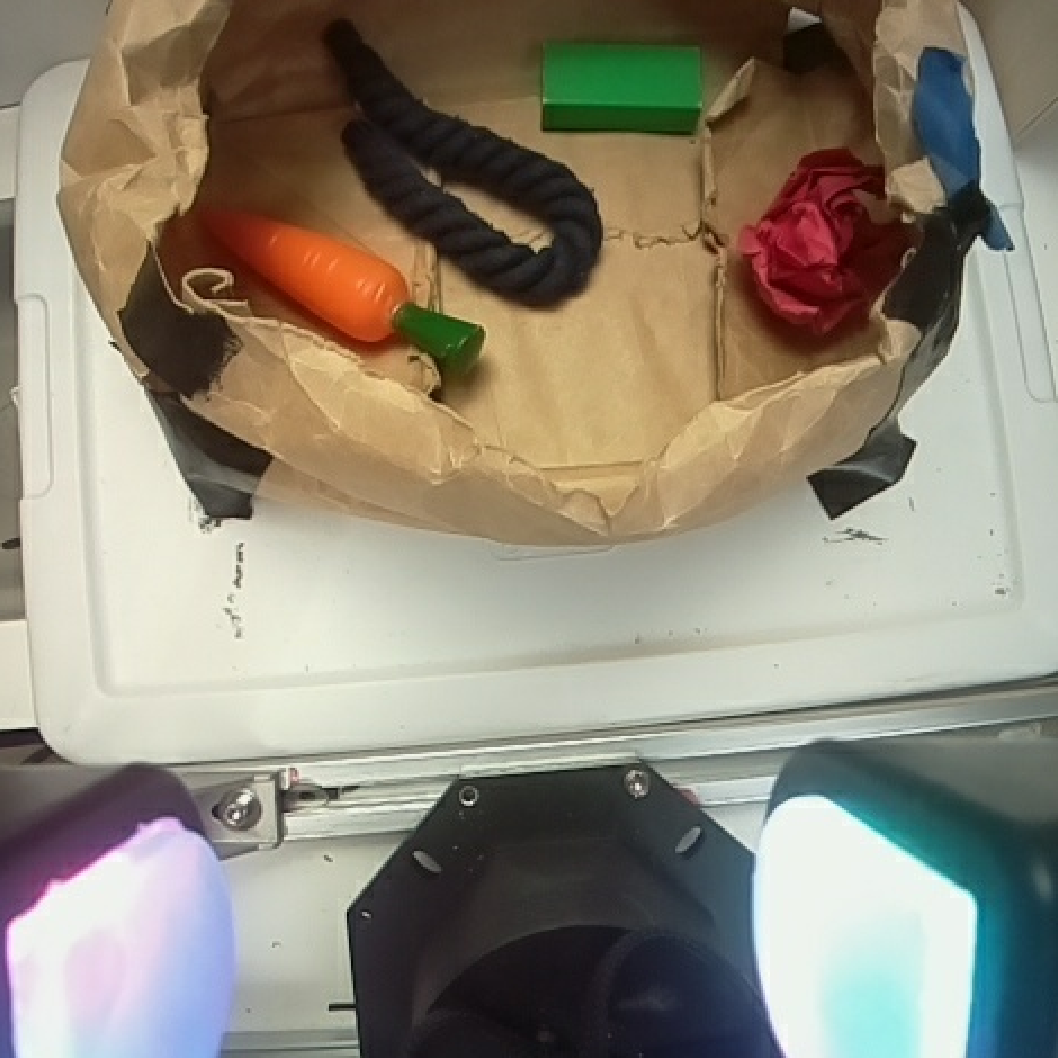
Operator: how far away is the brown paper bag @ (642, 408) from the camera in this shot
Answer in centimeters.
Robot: 28.1 centimeters
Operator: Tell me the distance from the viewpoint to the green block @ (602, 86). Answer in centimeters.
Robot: 28.5 centimeters
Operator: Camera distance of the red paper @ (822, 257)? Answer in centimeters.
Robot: 24.3 centimeters
